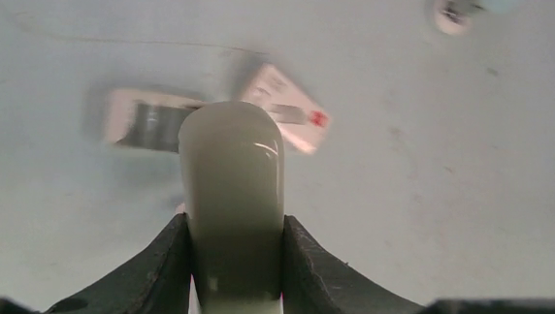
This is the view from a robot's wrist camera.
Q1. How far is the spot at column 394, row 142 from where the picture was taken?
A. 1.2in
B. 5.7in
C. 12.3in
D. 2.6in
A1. C

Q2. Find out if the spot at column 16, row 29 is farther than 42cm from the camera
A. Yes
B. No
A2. B

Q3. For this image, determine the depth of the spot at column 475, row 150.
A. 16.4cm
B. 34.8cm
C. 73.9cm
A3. B

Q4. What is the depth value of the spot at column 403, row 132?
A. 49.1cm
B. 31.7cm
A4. B

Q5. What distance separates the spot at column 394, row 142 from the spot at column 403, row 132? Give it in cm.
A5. 1.2cm.

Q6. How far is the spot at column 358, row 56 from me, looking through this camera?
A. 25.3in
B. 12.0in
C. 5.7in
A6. B

